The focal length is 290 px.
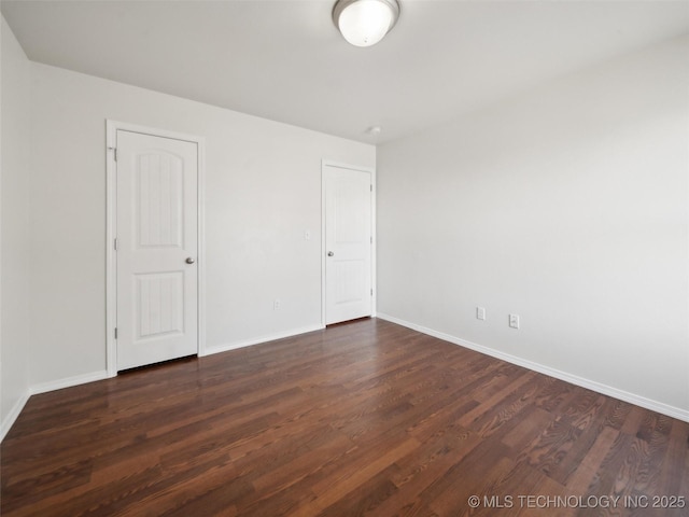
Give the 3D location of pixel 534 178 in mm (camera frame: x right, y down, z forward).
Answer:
(1647, -695, 2541)

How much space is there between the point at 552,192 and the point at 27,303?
410cm

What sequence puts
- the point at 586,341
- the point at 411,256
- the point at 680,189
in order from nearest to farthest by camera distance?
the point at 680,189, the point at 586,341, the point at 411,256

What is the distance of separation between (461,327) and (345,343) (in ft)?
4.16

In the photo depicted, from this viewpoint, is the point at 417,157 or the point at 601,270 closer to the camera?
the point at 601,270

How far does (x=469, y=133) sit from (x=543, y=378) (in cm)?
239

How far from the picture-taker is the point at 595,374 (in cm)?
225

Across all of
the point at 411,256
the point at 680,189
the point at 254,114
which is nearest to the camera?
the point at 680,189

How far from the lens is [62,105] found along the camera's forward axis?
2.22 meters

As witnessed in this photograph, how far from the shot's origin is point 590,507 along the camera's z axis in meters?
1.29

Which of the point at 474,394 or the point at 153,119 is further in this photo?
the point at 153,119

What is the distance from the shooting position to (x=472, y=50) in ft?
6.51

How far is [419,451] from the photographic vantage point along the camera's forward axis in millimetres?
1605

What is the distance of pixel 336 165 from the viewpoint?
12.3 ft

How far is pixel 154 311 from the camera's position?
262 cm

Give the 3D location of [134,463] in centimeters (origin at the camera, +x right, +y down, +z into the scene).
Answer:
(-109, 106, 152)

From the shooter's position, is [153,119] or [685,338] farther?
[153,119]

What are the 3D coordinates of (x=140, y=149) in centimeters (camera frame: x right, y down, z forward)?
(-175, -94, 251)

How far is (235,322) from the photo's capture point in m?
3.05

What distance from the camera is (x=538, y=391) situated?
2.23 metres

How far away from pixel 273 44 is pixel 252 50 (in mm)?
170

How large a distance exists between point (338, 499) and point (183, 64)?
2883 mm

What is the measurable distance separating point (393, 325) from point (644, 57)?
3206 mm
